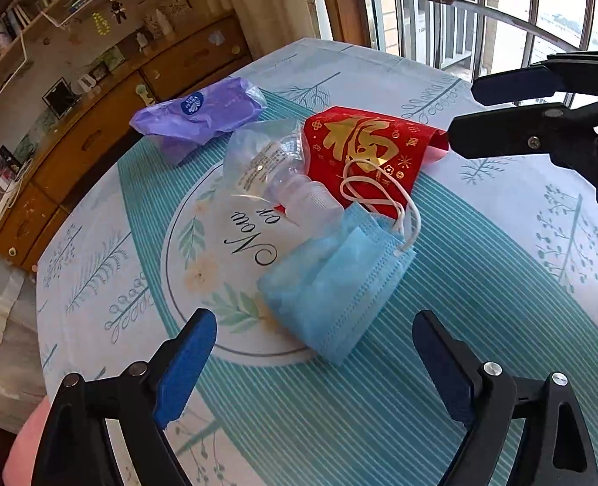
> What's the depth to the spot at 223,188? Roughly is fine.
24 centimeters.
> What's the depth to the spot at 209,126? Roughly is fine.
25 centimeters.
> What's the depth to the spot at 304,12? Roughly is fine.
46 centimeters.
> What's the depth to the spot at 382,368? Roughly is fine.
14 centimeters.
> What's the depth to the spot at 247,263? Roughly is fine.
20 centimeters.
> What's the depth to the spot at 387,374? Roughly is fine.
14 centimeters.
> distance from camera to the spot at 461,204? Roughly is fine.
17 centimeters.
